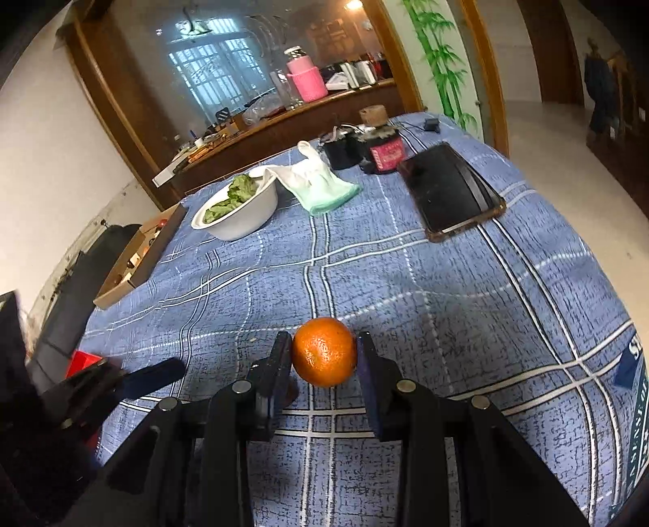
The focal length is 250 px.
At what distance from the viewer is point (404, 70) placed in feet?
1.543

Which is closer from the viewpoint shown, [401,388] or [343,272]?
[401,388]

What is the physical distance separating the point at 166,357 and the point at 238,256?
155mm

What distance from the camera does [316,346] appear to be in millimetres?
109

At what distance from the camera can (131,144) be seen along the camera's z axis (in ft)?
3.364

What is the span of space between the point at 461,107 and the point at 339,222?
72.9 centimetres

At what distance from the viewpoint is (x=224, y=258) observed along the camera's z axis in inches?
12.37

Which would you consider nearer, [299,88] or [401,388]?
[401,388]

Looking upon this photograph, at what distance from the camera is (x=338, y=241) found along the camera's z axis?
245 millimetres

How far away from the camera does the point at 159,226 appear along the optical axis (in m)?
0.562

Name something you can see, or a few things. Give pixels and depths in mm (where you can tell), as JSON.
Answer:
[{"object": "cardboard box", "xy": [137, 256]}, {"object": "blue plaid tablecloth", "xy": [405, 284], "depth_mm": 178}, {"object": "orange", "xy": [324, 352], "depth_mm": 108}]

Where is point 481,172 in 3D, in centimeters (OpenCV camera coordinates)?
(15.9, -10.2, 20.0)

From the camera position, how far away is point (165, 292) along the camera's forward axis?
1.105 ft

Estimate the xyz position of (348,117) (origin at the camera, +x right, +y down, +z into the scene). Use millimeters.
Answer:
(70, -445, 611)

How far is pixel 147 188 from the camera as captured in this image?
46.98 inches

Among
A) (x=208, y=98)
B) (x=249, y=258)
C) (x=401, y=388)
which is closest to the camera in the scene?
(x=401, y=388)

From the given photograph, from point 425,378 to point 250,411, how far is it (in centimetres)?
9.9

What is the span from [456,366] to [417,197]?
6.87 inches
